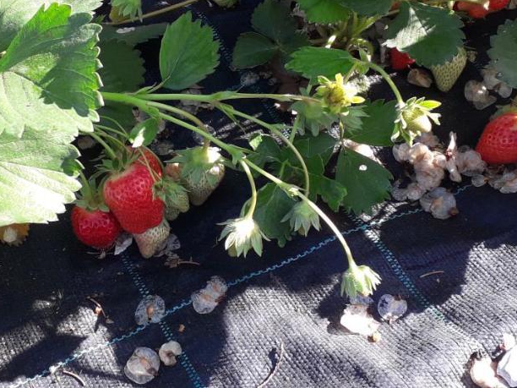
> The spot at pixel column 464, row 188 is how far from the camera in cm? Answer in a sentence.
Its depth is about 56.0 cm.
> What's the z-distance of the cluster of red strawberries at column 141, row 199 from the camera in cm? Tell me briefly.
Roughly 51.1 cm from the viewpoint.
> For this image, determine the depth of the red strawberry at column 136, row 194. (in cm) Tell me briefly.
Roughly 51.1 cm from the viewpoint.
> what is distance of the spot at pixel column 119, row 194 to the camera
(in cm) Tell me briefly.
Estimated at 51.3 cm.
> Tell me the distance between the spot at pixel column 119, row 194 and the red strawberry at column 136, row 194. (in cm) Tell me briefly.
Just about 0.9 cm.
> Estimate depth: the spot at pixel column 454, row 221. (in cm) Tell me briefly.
Roughly 54.7 cm from the viewpoint.
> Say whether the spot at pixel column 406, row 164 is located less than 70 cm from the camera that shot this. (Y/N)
Y
